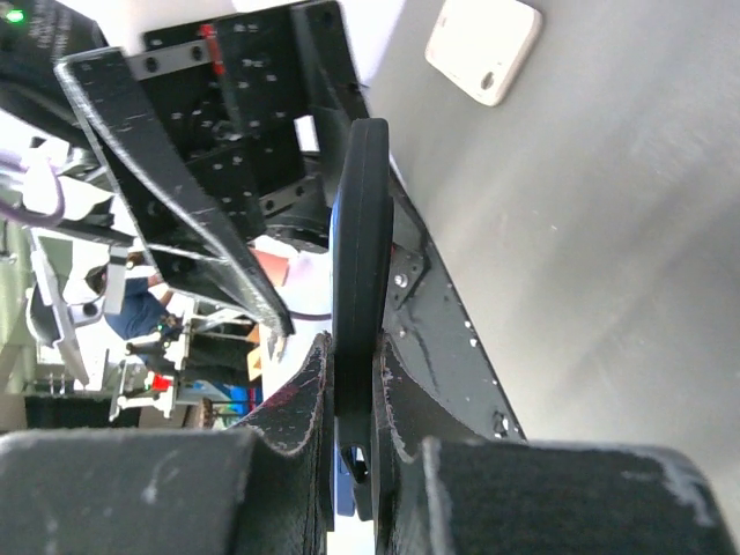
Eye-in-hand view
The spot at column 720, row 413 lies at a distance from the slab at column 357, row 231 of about 194mm.
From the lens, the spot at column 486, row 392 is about 333mm away.
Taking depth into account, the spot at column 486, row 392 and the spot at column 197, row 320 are 2886mm apart.
